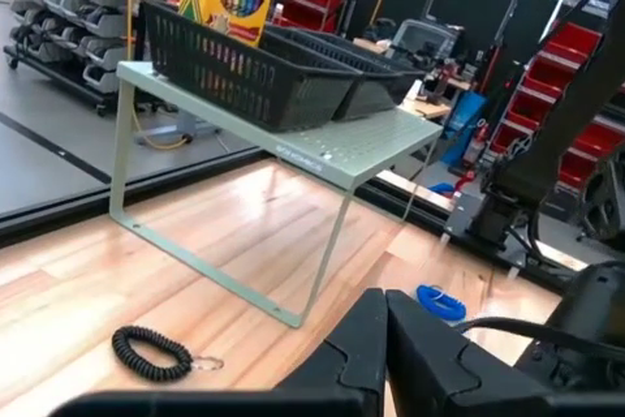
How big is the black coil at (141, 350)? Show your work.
Real size ~ 5.9 cm
Opposite edges: (113, 335), (186, 374)
Size in pixels = sqrt((186 - 113)**2 + (374 - 335)**2) = 83 px
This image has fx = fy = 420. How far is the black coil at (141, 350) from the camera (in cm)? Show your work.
Distance from the camera = focal length * real size / size in pixels = 420 * 5.9 / 83 = 29.9 cm
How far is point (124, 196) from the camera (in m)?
0.429
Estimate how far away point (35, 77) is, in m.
2.786
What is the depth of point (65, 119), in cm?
242.2
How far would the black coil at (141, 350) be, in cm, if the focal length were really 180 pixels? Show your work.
Distance from the camera = focal length * real size / size in pixels = 180 * 5.9 / 83 = 12.8 cm
